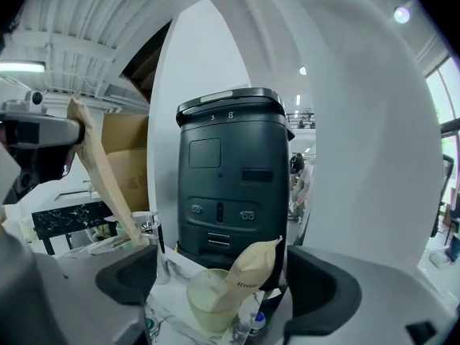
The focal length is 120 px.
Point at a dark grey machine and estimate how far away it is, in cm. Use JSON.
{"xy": [233, 169], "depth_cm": 46.7}
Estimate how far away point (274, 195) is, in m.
0.435
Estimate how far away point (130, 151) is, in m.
0.726
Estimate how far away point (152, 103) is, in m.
0.631
